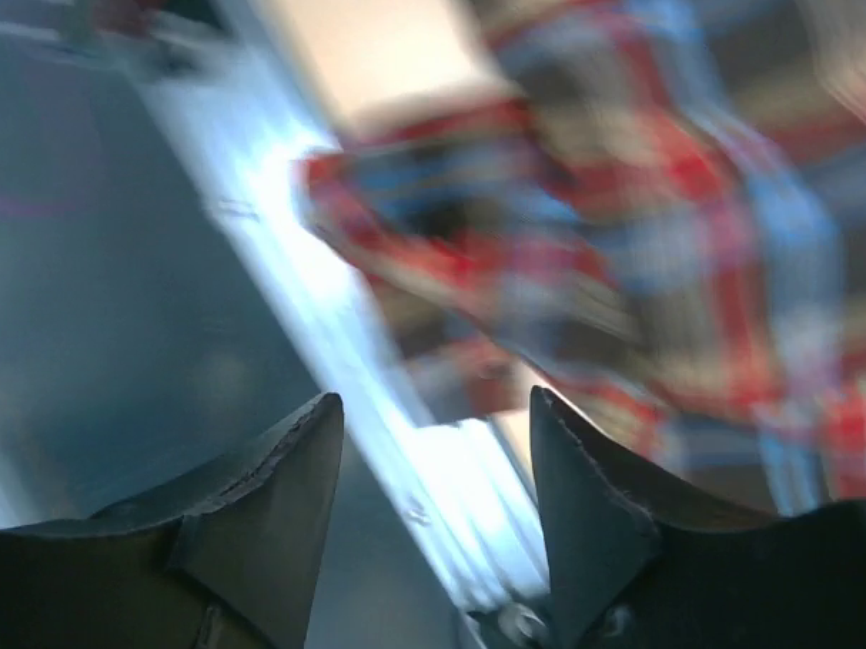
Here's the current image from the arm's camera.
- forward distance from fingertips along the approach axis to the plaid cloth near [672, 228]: 0.14 m
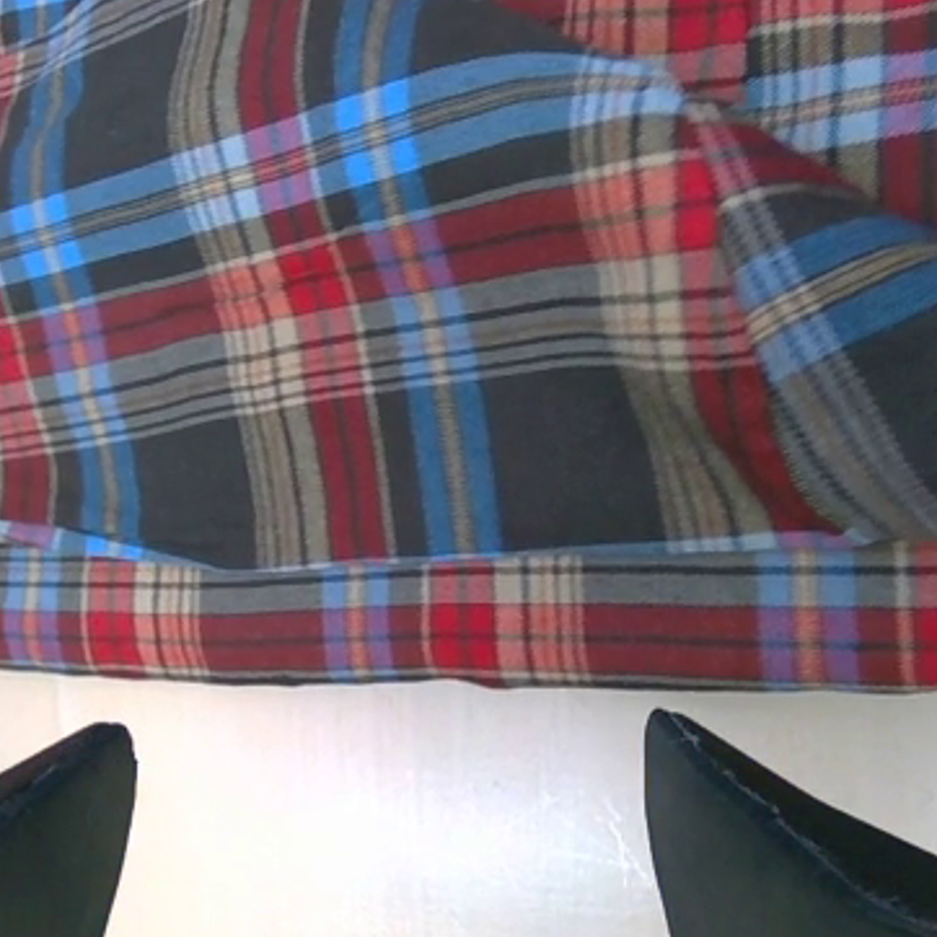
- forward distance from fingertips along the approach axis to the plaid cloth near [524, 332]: 0.13 m
